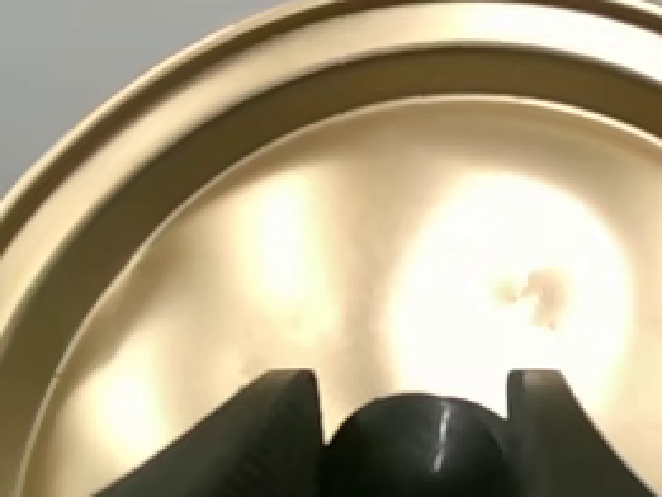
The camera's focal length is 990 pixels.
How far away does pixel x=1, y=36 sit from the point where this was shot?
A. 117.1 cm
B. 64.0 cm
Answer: B.
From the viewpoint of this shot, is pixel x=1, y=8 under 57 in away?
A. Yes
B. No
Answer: A.
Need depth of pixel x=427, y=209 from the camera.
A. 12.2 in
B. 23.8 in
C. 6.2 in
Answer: C.
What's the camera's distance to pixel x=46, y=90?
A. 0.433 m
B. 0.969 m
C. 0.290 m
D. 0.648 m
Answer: D.
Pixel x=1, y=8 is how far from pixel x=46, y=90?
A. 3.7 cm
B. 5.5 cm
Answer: B.
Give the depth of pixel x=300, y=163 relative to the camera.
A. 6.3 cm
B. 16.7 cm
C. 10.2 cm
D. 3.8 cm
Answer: B.
